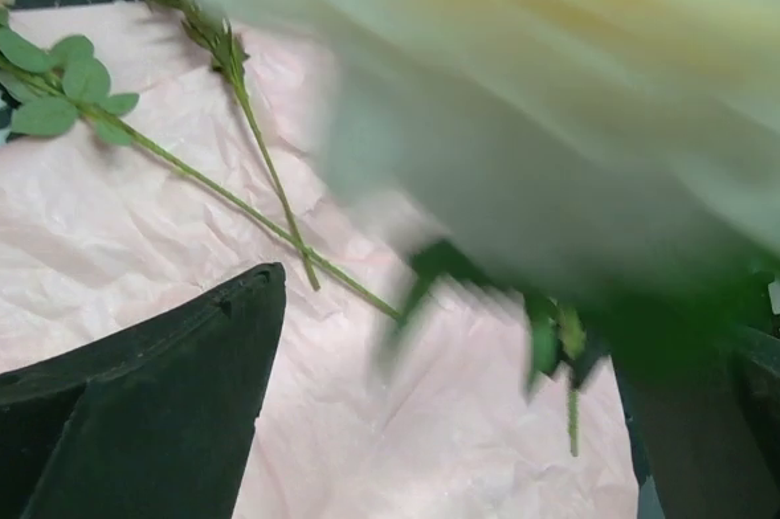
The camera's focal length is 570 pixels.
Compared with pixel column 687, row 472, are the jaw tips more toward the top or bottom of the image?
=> top
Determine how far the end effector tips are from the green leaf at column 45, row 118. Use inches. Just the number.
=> 15.9
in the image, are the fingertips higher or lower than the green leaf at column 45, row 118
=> lower
